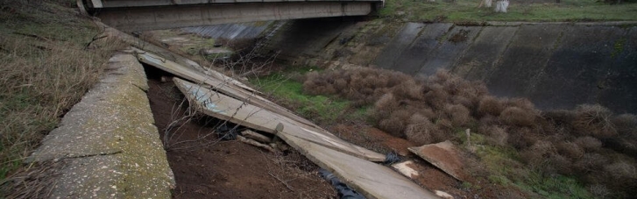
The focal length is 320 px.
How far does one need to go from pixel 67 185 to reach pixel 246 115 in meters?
2.42

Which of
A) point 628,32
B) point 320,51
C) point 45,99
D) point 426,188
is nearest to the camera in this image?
point 45,99

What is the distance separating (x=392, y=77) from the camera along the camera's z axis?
32.6ft

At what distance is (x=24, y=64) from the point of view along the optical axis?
3289 millimetres

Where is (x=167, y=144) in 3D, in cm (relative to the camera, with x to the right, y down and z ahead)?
(-124, 37, 264)

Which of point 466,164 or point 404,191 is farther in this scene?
point 466,164

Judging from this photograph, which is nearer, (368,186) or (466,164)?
(368,186)

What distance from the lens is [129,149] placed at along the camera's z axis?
6.88 feet

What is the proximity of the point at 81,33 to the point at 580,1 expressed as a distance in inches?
755

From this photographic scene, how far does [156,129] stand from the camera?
267 centimetres

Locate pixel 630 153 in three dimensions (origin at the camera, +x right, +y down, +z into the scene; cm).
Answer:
(595, 104, 611)

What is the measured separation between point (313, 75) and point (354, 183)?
27.8 ft

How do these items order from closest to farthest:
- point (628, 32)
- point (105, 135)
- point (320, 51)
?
point (105, 135), point (628, 32), point (320, 51)

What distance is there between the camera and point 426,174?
5.71 meters

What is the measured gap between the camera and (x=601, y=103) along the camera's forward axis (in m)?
8.11

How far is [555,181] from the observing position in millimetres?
5621

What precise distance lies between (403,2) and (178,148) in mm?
16534

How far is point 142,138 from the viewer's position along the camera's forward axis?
2.36 meters

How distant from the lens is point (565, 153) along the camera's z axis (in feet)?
20.0

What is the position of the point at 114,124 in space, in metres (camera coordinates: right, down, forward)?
(-1.54, 0.19, 2.42)

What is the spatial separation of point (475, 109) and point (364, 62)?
610 centimetres

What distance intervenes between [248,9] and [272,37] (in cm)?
676

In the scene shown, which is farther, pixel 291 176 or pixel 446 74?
pixel 446 74
